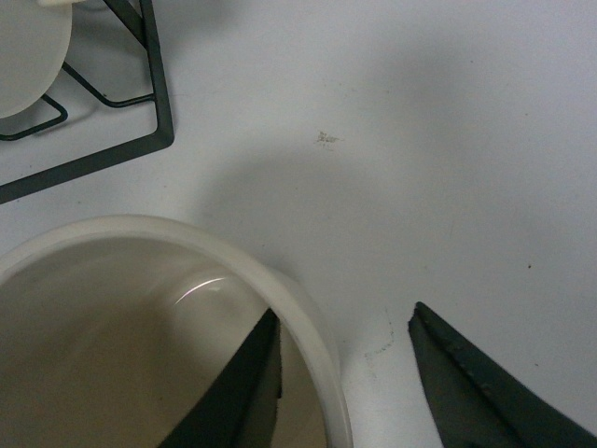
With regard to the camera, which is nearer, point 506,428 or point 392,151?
point 506,428

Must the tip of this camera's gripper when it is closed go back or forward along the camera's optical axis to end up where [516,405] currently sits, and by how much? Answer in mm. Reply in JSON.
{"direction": "back", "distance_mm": 37}

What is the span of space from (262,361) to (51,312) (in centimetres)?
6.7

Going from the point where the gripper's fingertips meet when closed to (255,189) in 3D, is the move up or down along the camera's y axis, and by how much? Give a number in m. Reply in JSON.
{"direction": "up", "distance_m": 0.041}

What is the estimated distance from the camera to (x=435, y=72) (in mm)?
180

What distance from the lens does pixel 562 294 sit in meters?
0.146

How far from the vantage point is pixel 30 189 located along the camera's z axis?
204 mm

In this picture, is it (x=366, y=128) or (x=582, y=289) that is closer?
(x=582, y=289)

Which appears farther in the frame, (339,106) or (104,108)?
(104,108)

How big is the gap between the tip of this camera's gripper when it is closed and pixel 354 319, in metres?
0.062

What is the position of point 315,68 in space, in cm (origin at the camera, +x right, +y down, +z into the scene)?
(0.9, -8.3, 19.3)

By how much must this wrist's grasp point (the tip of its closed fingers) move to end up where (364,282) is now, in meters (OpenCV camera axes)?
(0.020, 0.001, 0.061)

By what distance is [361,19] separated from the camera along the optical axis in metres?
0.196

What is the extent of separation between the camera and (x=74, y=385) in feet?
0.391

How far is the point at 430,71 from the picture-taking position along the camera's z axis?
18.1 cm

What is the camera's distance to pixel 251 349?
80mm

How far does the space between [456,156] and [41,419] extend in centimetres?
18.2

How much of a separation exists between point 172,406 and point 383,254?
0.364 ft

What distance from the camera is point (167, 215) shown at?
187 millimetres

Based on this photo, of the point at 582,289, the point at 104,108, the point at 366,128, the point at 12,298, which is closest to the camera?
the point at 12,298

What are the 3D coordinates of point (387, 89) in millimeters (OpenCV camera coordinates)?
(44, -69, 182)

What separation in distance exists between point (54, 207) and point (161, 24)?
124 millimetres

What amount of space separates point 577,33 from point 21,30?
22.6 centimetres

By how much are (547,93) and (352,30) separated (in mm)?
99

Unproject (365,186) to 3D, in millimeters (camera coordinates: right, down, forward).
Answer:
(31, -20, 172)

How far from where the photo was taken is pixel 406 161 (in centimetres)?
17.2

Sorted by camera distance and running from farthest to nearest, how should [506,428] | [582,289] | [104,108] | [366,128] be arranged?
[104,108]
[366,128]
[582,289]
[506,428]
